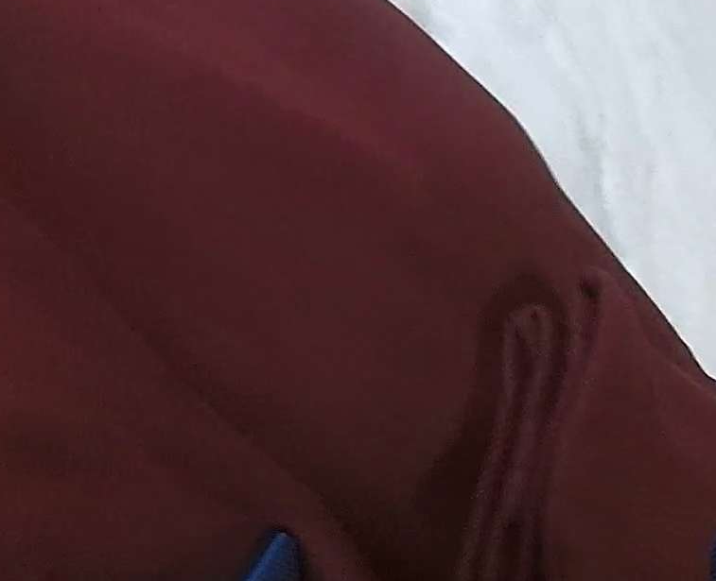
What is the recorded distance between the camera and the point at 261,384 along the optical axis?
0.387ft

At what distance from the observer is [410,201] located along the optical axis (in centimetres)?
14.4

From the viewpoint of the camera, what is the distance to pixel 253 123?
133 millimetres

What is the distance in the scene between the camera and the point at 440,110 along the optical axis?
159 mm

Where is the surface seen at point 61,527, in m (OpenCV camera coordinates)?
(-0.060, 0.041, 0.095)

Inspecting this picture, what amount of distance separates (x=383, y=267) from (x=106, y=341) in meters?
0.065

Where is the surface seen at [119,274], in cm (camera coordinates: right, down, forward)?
(-5.1, -0.5, 11.7)

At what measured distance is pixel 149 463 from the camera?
0.349 feet

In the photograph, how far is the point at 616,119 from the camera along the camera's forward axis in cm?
26.4

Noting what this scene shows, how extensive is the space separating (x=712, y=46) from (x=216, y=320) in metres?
0.470

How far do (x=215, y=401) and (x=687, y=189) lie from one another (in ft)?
0.922

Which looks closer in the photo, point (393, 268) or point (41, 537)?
point (41, 537)

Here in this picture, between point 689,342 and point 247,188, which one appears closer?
point 247,188

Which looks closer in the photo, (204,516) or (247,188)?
(204,516)

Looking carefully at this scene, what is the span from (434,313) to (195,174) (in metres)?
0.065

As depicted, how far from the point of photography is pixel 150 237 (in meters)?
0.119

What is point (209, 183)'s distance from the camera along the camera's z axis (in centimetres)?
12.6
